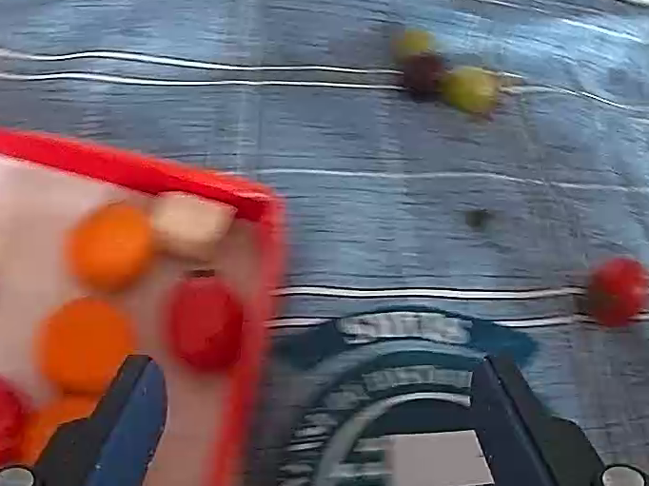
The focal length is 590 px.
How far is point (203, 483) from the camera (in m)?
0.17
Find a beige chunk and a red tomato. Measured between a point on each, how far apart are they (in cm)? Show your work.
Beige chunk: at (190, 225), depth ≈ 22.2 cm
Red tomato: at (206, 316), depth ≈ 19.0 cm
Gap across the image ≈ 3.1 cm
Depth gap = 22.2 − 19.0 = 3.2 cm
Distance = √(gap across the image² + depth gap²) = √(3.1² + 3.2²) = 4.5 cm
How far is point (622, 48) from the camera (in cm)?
36.8
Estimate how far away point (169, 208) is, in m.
0.22
